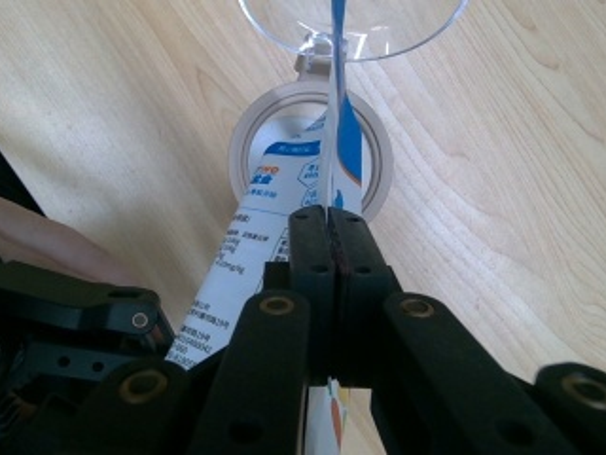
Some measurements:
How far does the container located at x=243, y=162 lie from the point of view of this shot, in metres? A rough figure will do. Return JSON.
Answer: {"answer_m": 0.19}
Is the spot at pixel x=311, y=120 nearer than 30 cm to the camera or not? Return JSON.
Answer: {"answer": true}
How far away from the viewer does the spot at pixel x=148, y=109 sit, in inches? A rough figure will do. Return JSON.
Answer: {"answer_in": 11}
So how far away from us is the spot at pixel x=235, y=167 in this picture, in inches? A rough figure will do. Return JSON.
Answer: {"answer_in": 7}
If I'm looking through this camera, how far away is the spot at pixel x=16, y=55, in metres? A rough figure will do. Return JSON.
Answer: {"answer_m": 0.26}
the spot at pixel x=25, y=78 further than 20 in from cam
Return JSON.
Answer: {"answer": false}
